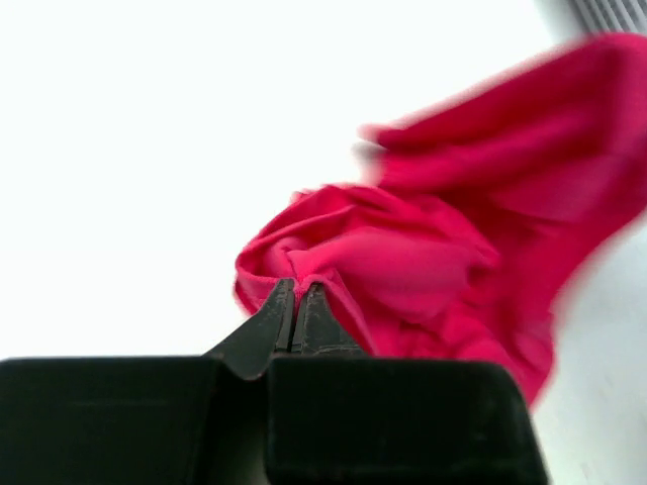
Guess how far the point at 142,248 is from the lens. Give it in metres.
Roughly 0.342 metres
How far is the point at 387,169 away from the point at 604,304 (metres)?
Roughly 0.265 metres
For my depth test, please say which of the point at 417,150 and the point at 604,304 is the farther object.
The point at 604,304
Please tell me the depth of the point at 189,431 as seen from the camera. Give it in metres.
Roughly 0.036 metres
